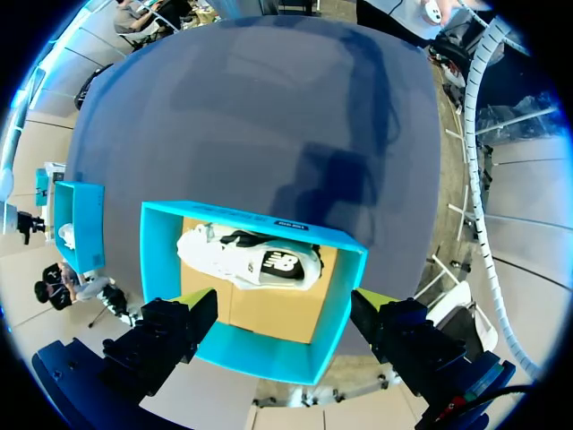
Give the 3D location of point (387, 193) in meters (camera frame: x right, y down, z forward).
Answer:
(0.219, -0.056, 0.361)

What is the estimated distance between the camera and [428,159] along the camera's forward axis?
0.344m

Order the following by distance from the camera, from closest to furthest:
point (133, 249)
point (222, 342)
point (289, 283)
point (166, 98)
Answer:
point (289, 283)
point (222, 342)
point (166, 98)
point (133, 249)

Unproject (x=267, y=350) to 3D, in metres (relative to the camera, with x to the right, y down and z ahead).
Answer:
(-0.040, 0.298, 0.354)

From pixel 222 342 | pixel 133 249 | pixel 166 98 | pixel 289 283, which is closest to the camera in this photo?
pixel 289 283

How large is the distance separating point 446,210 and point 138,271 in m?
1.809

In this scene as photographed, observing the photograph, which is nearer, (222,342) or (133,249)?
(222,342)

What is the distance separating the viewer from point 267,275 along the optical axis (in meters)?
0.320

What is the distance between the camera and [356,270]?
0.247 m

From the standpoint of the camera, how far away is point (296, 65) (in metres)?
0.351

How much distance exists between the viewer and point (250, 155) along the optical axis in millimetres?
379

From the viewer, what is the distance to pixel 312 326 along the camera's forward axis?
39.6 centimetres

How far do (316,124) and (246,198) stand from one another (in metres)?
0.216

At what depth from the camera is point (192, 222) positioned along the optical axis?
400 millimetres

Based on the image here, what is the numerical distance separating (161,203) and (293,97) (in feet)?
1.140

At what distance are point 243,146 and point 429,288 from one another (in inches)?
63.38

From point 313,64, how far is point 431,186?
0.412 m

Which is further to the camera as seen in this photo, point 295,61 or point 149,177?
point 149,177

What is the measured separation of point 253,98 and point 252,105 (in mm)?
20

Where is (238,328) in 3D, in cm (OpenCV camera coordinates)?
(-11.7, 27.4, 41.1)

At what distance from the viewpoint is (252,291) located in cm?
40.0

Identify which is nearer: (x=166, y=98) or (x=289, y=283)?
(x=289, y=283)

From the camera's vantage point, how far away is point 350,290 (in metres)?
0.251
